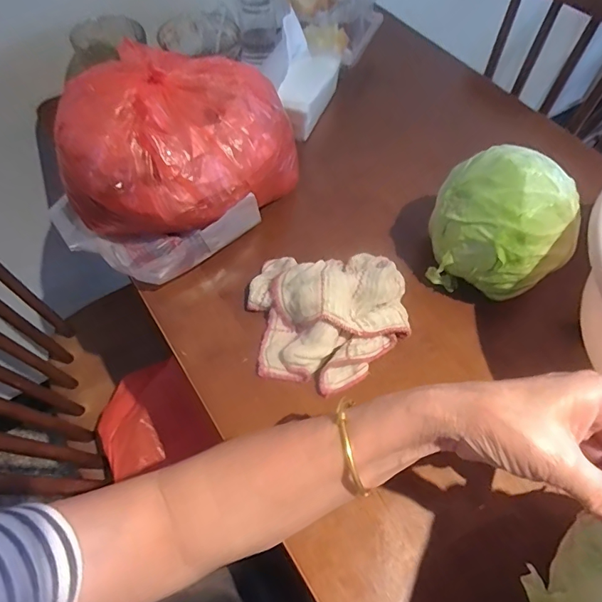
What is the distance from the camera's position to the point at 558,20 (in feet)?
2.188

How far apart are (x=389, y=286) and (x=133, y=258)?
10.11 inches

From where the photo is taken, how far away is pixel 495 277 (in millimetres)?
397

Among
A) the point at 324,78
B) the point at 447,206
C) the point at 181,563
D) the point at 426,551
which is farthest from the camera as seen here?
the point at 324,78

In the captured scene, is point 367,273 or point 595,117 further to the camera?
point 595,117

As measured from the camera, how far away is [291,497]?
0.281 metres

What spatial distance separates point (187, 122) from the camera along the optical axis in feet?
1.272

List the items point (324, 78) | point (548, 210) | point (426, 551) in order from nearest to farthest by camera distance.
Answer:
point (426, 551) < point (548, 210) < point (324, 78)

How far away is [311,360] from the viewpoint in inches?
15.46

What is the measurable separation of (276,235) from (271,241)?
0.034 ft

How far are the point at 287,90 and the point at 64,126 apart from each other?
9.94 inches

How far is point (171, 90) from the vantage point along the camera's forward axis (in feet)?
1.288

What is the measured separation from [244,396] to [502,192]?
28.7 cm

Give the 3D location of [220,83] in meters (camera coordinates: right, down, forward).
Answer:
(-0.075, -0.202, 0.410)

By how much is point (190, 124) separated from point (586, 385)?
358 mm

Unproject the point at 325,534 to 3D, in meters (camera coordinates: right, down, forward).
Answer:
(0.019, 0.178, 0.331)

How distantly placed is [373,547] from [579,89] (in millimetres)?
740

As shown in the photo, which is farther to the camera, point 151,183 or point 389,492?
point 151,183

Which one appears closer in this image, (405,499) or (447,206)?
(405,499)

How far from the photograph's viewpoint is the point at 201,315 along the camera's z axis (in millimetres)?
431

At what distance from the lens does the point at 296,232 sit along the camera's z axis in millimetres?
526

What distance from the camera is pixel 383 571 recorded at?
0.317 meters

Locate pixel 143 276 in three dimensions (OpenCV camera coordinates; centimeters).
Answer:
(-15.1, -2.3, 42.2)
